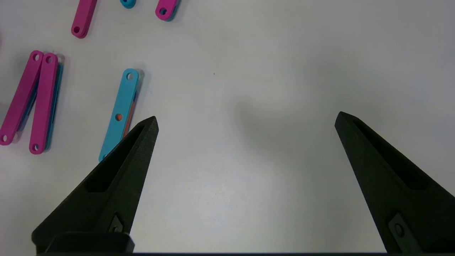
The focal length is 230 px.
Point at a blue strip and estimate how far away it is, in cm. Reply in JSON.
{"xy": [128, 87], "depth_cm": 27.1}
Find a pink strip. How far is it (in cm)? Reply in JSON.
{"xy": [27, 83], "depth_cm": 29.3}
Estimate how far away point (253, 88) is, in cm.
26.1
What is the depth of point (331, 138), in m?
0.24
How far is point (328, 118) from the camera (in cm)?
24.7
